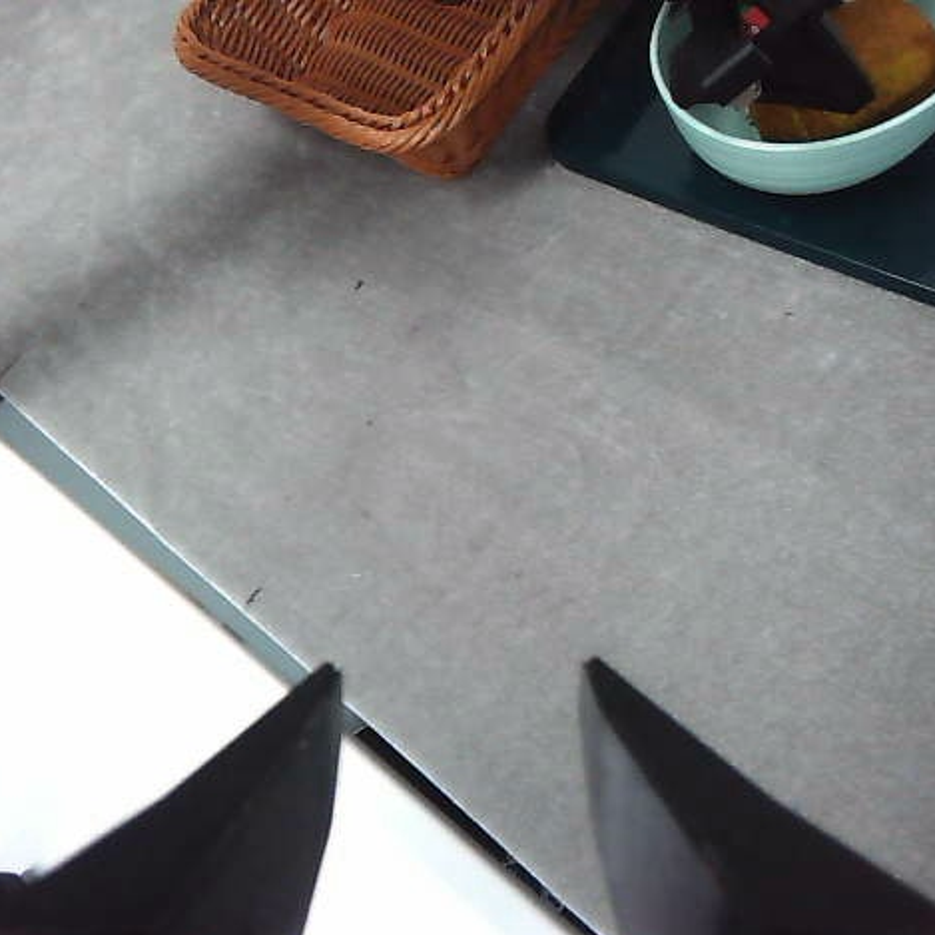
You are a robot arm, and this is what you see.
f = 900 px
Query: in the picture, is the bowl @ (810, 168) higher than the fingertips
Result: Yep
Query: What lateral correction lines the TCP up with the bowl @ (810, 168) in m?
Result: 0.127 m to the right
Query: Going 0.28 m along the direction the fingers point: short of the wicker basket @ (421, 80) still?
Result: Yep
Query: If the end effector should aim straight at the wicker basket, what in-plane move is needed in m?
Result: 0.018 m to the left, 0.094 m up
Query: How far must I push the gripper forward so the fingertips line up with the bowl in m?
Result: 0.240 m
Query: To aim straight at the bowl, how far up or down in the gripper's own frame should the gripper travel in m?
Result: 0.058 m up
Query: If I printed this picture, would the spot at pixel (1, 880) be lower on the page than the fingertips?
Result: Yep
